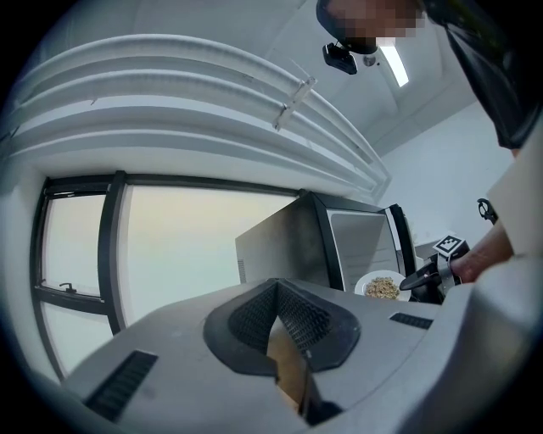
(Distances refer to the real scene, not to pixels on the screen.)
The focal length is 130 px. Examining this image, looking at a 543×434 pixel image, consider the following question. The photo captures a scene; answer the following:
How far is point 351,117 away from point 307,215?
279.3 cm

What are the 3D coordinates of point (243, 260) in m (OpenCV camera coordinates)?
(-0.081, 0.123, 0.341)

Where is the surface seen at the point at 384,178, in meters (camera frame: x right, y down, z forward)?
(2.097, -0.716, 1.911)

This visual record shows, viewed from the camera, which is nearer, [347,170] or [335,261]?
[335,261]

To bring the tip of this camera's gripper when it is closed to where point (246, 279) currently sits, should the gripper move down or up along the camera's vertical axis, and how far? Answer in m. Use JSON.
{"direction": "down", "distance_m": 0.120}

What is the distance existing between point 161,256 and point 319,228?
0.931m

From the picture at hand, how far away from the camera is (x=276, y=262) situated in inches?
8.13

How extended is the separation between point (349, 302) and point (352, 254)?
472 millimetres

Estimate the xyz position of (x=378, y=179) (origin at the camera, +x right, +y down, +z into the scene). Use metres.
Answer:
(1.944, -0.686, 1.922)

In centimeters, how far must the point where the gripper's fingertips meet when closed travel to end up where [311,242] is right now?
5.7

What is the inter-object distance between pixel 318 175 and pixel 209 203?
1.075 m

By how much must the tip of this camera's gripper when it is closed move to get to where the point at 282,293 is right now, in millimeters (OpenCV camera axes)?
(0, 10, -14)

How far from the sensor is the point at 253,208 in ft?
3.566

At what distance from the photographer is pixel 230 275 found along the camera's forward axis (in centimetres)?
81.2

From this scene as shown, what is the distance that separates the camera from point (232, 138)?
0.819m

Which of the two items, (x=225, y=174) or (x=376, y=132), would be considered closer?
(x=225, y=174)

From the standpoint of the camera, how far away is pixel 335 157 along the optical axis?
130.7 cm

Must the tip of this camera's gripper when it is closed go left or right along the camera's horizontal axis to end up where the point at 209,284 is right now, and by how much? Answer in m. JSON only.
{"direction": "left", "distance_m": 0.424}

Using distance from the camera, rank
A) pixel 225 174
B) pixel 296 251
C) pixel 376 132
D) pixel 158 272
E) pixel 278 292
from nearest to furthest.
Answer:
pixel 278 292, pixel 296 251, pixel 158 272, pixel 225 174, pixel 376 132

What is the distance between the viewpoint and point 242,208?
1037 millimetres

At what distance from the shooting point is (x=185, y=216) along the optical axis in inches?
31.11

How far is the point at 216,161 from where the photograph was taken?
2.550 ft

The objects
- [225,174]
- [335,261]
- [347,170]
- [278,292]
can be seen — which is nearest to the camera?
[278,292]

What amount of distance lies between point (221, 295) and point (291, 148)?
121.2cm

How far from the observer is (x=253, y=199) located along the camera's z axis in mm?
1120

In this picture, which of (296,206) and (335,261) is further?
(296,206)

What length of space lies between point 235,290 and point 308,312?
0.177ft
